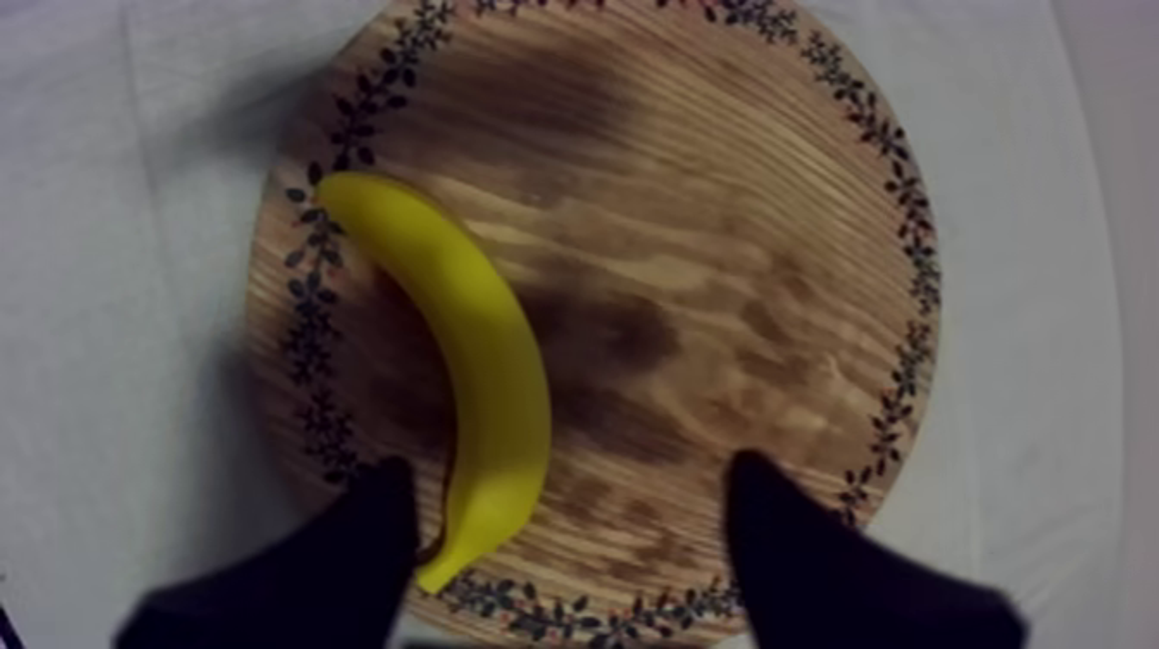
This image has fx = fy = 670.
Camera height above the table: 0.24 meters
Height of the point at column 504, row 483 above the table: 0.03 meters
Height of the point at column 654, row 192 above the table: 0.00 meters
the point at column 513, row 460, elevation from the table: 0.03 meters
